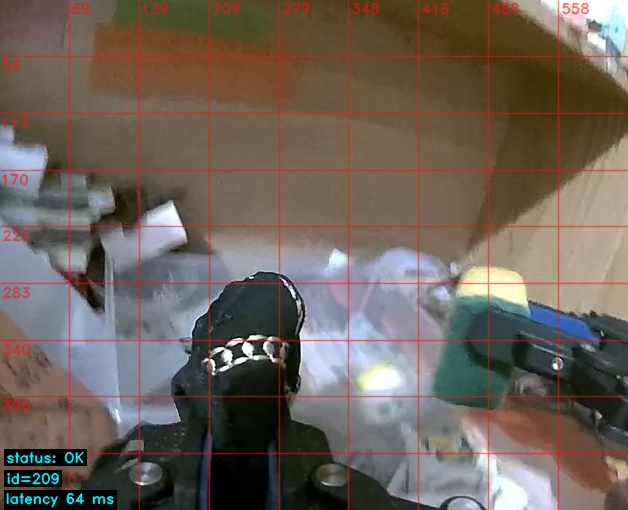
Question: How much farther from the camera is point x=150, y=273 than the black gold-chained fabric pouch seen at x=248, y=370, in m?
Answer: 0.252

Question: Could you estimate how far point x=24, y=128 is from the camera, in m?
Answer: 0.321

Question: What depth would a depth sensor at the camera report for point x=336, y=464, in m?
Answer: 0.080

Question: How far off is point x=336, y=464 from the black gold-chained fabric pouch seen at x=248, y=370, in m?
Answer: 0.029

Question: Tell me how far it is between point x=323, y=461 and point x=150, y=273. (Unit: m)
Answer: 0.298

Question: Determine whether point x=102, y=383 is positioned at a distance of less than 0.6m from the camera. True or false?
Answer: true

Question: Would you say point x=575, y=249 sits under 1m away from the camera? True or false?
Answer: true

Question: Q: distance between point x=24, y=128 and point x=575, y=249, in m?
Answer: 0.616

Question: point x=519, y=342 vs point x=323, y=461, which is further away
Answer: point x=519, y=342

